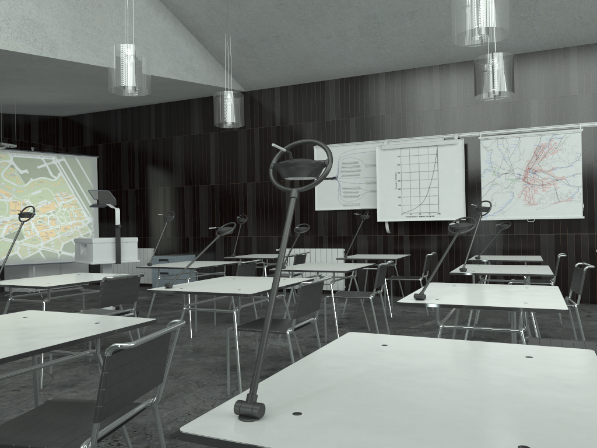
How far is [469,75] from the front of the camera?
7.07 metres

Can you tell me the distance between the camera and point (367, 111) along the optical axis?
763cm

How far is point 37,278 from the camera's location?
12.6 ft

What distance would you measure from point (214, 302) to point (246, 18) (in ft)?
12.3

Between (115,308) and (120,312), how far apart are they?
8.97 ft

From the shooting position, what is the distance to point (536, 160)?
6562mm

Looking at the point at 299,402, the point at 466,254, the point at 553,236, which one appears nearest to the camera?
the point at 299,402

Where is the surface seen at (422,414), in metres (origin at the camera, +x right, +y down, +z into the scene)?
(0.23, 0.35, 0.94)

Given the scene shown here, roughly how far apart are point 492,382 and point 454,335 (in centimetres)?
199

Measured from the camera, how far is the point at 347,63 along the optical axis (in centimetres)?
744

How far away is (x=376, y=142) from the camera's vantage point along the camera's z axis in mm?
7503

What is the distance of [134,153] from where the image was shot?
9.35 m

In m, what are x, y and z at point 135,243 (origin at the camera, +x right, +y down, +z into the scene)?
(-1.84, 0.22, 5.84)

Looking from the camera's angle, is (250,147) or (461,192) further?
(250,147)

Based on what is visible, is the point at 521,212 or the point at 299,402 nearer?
the point at 299,402

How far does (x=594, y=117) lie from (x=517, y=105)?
912 millimetres

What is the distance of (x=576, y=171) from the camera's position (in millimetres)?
6395

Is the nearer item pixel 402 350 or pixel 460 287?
pixel 402 350

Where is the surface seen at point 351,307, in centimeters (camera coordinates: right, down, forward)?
(67, 105, 650)

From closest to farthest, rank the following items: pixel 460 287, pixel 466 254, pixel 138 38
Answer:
1. pixel 460 287
2. pixel 138 38
3. pixel 466 254

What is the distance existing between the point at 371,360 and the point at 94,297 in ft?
23.9

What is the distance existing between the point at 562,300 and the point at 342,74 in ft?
19.7

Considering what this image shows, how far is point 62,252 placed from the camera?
838 centimetres
